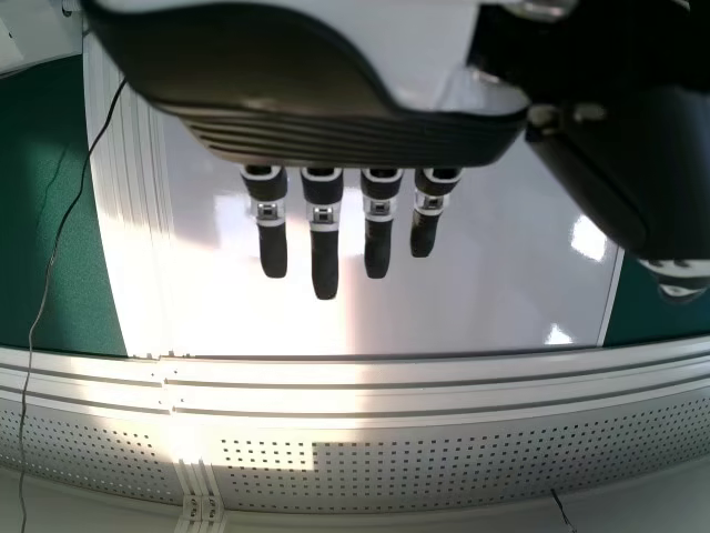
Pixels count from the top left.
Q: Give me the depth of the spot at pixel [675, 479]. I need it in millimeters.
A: approximately 683 millimeters
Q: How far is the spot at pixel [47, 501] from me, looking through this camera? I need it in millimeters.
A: approximately 605 millimeters
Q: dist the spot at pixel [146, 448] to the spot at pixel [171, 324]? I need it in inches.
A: approximately 9.8 inches
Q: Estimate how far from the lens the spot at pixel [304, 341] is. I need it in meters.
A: approximately 0.543 meters
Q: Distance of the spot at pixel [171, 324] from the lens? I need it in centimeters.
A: approximately 53.2 centimeters
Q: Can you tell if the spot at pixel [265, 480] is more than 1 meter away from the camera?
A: no
